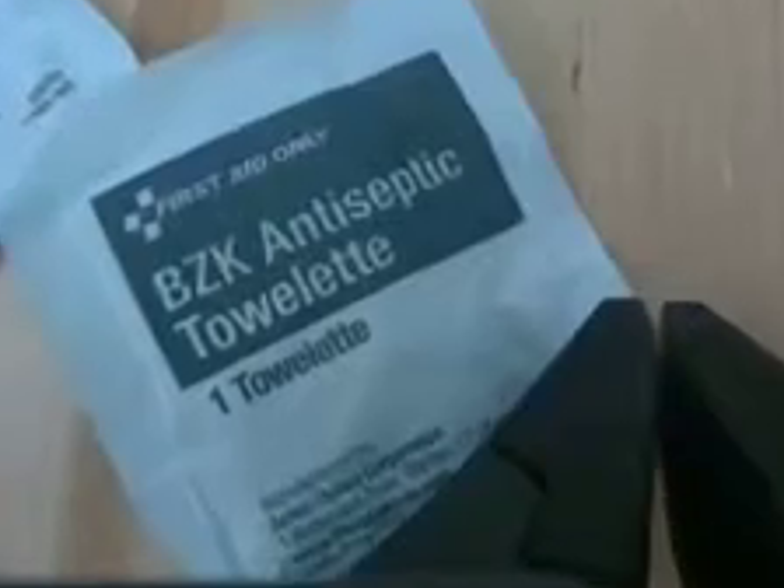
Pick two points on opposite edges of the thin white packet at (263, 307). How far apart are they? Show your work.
Real size ≈ 5.1 cm
Opposite edges: (86, 404), (548, 154)
Size in pixels = √((548 - 86)² + (404 - 154)²) = 525 px
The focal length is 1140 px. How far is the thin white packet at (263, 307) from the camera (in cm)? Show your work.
Depth = focal length × real size / size in pixels = 1140 × 5.1 / 525 = 11.1 cm
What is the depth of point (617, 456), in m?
0.073
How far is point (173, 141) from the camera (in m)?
0.112
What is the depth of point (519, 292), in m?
0.108
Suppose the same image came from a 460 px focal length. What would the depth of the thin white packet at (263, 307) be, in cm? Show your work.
Depth = focal length × real size / size in pixels = 460 × 5.1 / 525 = 4.5 cm
